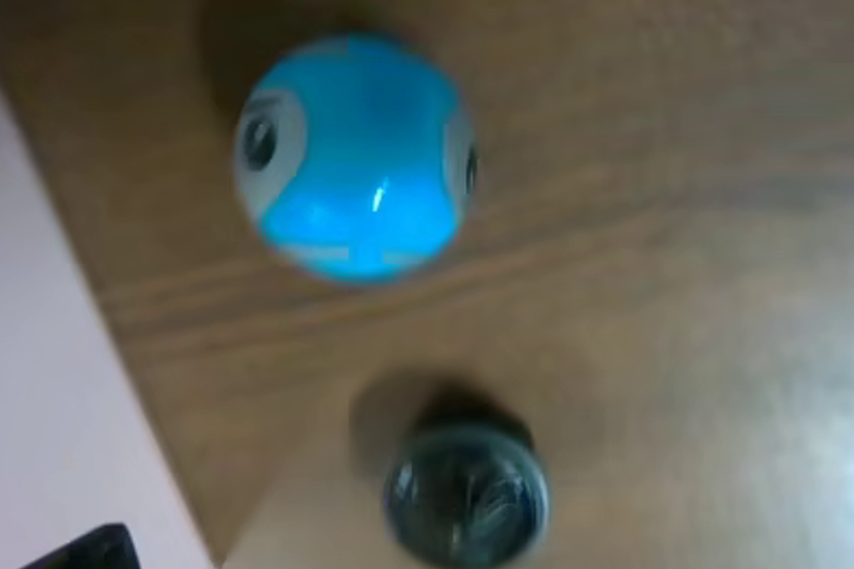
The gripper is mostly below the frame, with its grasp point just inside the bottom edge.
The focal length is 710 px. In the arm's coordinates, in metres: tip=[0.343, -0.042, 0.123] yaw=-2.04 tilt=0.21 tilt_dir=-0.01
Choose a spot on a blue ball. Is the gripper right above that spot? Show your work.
Blue ball: at (354, 155)
Spot straight below the gripper: (523, 317)
Offset right in the image ≈ -0.036 m
Offset up in the image ≈ 0.050 m
Image right, in the arm's axes = (cos(yaw), sin(yaw)) = (cos(-2.04), sin(-2.04)) = (-0.452, -0.892)
Image up, in the arm's axes = (-sin(yaw), cos(yaw)) = (0.892, -0.452)
Move = offset right × image right + offset up × image up = -0.036 × (-0.452, -0.892) + 0.050 × (0.892, -0.452) = (0.061, 0.010) m
New position = tip + move = (0.343, -0.042) + (0.061, 0.010) = (0.404, -0.032) m
Distance to move = √(0.061² + 0.010²) = 0.062 m
Lined up (within 0.02 m)? 0.062 ≥ 0.02, so no
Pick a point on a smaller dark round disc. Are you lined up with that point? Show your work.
Smaller dark round disc: at (469, 495)
Spot straight below the gripper: (523, 317)
Offset right in the image ≈ -0.014 m
Offset up in the image ≈ -0.050 m
Image right, in the arm's axes = (cos(yaw), sin(yaw)) = (cos(-2.04), sin(-2.04)) = (-0.452, -0.892)
Image up, in the arm's axes = (-sin(yaw), cos(yaw)) = (0.892, -0.452)
Move = offset right × image right + offset up × image up = -0.014 × (-0.452, -0.892) + (-0.050) × (0.892, -0.452) = (-0.038, 0.035) m
New position = tip + move = (0.343, -0.042) + (-0.038, 0.035) = (0.305, -0.007) m
Distance to move = √((-0.038)² + 0.035²) = 0.052 m
Lined up (within 0.02 m)? 0.052 ≥ 0.02, so no
